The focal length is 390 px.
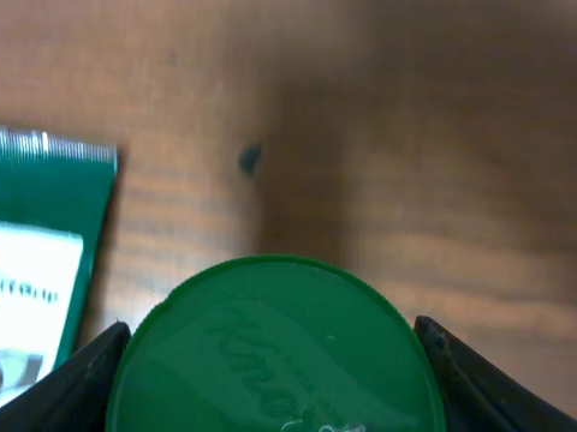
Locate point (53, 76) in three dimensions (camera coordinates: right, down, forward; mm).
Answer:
(-118, -70, 187)

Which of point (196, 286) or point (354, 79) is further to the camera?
point (354, 79)

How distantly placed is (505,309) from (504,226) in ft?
0.14

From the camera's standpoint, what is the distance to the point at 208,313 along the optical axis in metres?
0.08

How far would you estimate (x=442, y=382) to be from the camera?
2.73 inches

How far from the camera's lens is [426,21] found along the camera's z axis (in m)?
0.20

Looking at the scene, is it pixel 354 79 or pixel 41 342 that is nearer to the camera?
pixel 41 342

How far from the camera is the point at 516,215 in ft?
0.66

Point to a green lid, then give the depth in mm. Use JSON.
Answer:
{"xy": [271, 348], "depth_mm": 76}

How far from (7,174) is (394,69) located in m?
0.19

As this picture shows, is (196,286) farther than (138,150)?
No

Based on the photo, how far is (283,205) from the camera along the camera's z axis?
19.4 cm

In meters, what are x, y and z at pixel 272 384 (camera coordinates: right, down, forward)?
(-0.003, 0.032, 0.074)

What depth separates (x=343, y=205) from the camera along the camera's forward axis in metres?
0.20

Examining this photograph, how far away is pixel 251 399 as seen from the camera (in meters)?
0.07

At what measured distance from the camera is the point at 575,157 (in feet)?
0.66

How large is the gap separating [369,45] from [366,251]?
103mm
